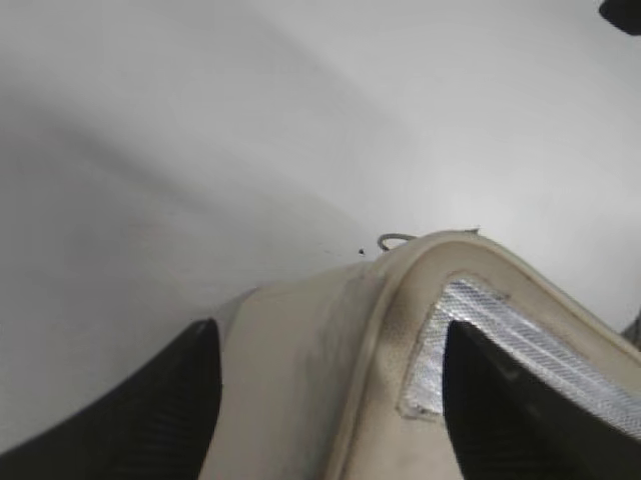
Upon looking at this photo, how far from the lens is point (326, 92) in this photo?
1.049ft

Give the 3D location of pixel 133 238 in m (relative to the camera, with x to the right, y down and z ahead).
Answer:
(-0.098, 0.008, 0.261)

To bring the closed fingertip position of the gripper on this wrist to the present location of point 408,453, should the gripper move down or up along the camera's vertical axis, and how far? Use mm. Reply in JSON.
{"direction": "down", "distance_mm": 27}

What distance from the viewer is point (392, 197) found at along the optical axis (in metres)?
0.321

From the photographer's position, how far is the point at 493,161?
35.6 cm

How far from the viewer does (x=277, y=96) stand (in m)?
0.307

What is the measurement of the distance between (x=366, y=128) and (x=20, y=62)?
199mm

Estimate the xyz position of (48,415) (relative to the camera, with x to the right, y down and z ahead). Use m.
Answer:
(-0.127, 0.089, 0.231)

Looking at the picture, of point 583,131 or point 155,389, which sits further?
point 583,131

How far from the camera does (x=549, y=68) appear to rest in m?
0.394

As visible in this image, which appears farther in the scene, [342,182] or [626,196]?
[626,196]

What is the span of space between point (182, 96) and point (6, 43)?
0.301 ft

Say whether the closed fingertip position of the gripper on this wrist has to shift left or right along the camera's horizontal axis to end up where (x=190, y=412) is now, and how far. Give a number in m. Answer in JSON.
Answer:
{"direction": "left", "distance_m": 0.028}

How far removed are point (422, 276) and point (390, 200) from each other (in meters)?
0.178

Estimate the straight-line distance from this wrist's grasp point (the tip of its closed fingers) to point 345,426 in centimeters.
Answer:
2.0

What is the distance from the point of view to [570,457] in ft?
0.219

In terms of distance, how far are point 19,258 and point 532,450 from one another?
0.802 ft

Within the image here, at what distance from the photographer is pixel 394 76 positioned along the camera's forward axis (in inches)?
13.41

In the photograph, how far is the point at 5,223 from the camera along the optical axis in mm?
243

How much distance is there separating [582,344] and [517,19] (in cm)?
31.9

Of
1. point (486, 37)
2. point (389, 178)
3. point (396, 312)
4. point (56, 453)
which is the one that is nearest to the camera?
point (56, 453)

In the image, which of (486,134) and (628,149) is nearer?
(486,134)

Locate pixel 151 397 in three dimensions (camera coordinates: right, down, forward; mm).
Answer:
(-28, 29, 82)

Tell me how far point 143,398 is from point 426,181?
0.906 ft

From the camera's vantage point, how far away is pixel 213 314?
0.874 ft

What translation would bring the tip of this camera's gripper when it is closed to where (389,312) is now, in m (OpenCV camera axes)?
(0.017, -0.010, 0.020)

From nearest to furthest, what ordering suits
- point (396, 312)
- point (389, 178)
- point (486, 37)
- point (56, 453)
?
point (56, 453) → point (396, 312) → point (389, 178) → point (486, 37)
